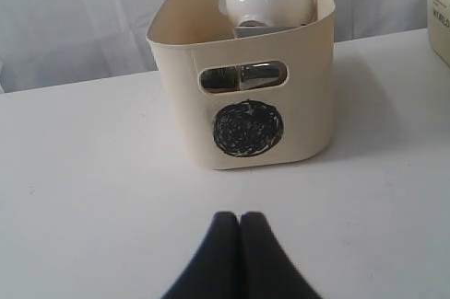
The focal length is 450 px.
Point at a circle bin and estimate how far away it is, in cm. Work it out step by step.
Location: (276, 123)
Edge pixels: (163, 83), (332, 57)
Size in the image = sqrt((332 - 163)**2 + (83 - 57)**2) = 171 px
Physical size ~ 15.6 cm
Distance = focal length * physical size / size in the image = 450 * 15.6 / 171 = 41.1 cm
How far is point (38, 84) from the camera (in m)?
0.826
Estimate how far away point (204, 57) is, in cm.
38.2
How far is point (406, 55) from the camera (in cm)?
63.8
